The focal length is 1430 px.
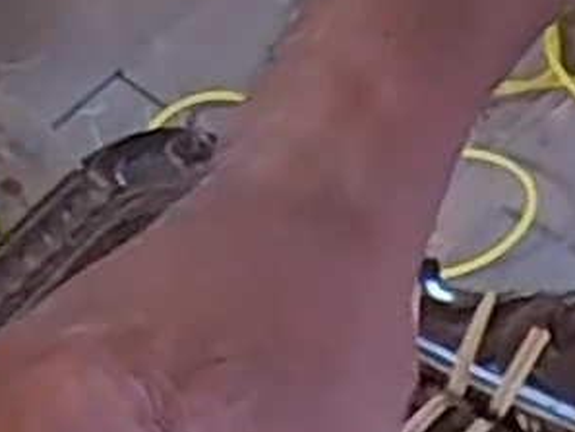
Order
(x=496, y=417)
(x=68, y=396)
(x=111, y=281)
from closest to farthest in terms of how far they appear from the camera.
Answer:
(x=68, y=396) < (x=111, y=281) < (x=496, y=417)

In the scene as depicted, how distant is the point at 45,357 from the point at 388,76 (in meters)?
0.092

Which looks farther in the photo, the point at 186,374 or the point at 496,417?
the point at 496,417

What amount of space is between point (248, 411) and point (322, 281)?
0.102 feet

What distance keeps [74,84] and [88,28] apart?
0.538 feet

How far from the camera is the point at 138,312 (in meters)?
0.277

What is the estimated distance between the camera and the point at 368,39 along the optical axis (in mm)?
305

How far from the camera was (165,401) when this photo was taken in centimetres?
26.9

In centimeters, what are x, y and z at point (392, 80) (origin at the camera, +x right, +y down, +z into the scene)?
(2.2, -2.8, 30.2)

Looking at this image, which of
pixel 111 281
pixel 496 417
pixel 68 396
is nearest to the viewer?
pixel 68 396

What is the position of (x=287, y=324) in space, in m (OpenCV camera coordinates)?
(0.000, 0.021, 0.277)

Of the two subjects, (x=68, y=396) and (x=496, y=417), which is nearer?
(x=68, y=396)

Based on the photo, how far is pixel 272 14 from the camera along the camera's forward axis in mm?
1805

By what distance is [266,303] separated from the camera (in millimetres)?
277

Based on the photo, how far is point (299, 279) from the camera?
0.921 ft

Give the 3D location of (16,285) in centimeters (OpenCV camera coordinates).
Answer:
(-10.3, 2.6, 53.8)

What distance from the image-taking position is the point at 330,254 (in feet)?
0.937

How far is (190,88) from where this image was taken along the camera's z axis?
1.769m

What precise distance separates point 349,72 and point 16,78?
57.88 inches

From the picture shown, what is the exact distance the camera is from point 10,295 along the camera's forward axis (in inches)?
21.12

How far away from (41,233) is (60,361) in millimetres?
283

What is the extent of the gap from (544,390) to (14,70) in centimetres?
132.5
